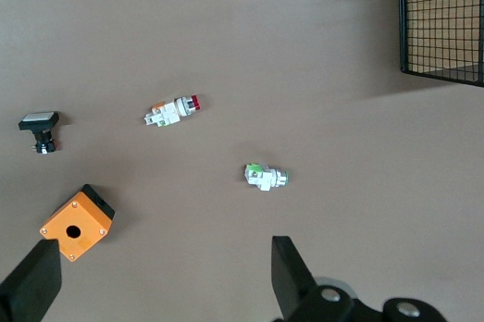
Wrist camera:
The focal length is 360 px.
Would moving the gripper 30 in in its pointing direction leave it still before the orange box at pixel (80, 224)? (yes/no) Answer: no
hmm, the orange box... left of my hand or right? Answer: left
